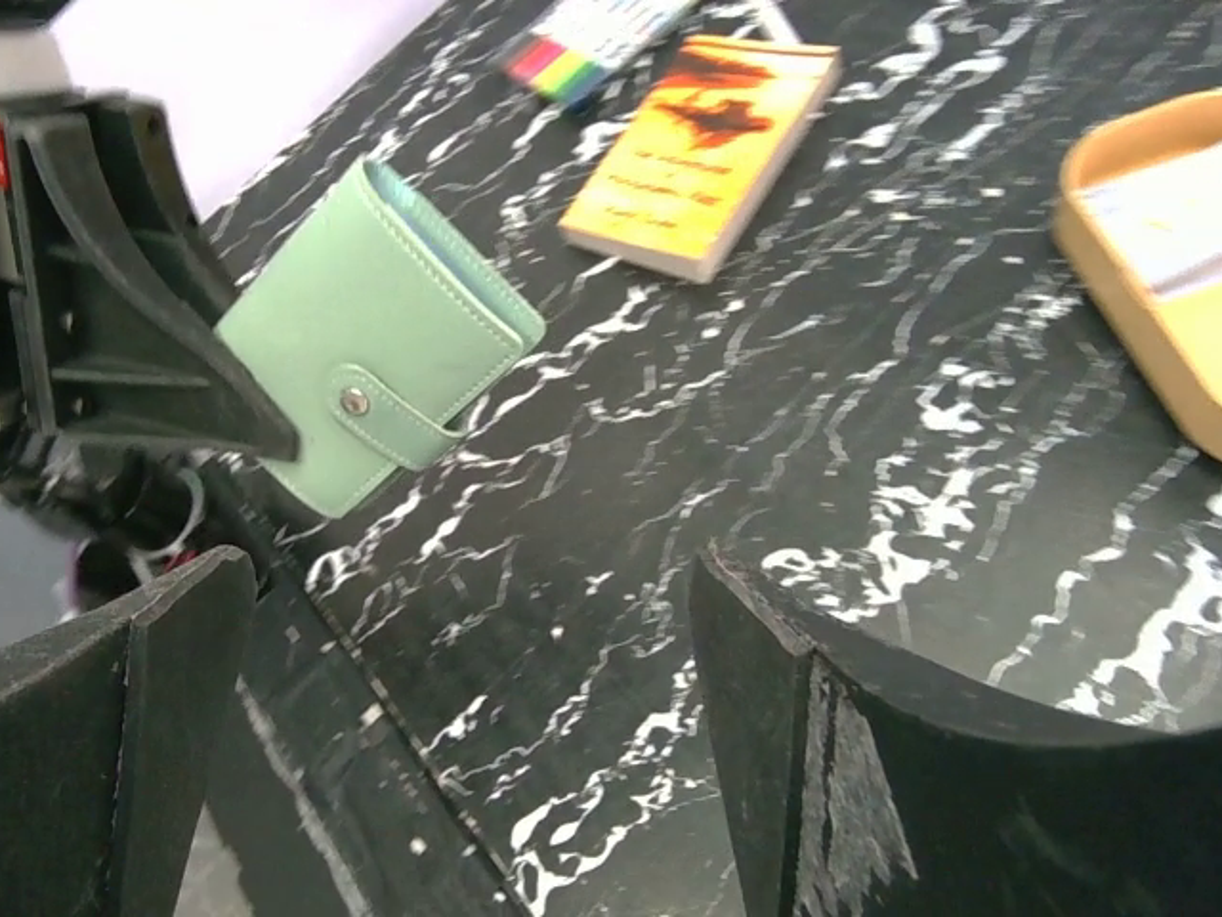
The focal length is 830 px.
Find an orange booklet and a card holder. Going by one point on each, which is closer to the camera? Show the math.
Orange booklet: at (661, 209), depth ≈ 51.7 cm
Card holder: at (375, 329), depth ≈ 24.6 cm
Comparison: 24.6 < 51.7
Closer: card holder
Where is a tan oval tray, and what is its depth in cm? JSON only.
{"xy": [1219, 342], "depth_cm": 38.2}
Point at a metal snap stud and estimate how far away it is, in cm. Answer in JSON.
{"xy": [354, 400], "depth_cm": 25.8}
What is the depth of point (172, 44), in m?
0.671
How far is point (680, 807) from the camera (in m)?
0.386
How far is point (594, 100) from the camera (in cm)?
61.1
